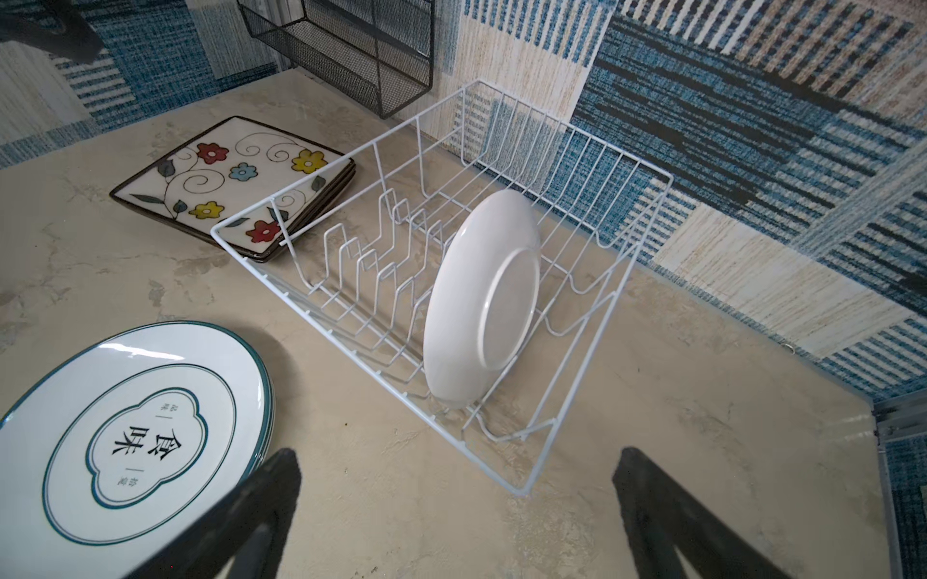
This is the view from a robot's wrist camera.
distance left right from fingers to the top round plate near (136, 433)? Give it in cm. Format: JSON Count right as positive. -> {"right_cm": -29.3}
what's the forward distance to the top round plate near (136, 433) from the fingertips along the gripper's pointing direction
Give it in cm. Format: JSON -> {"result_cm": 14.3}
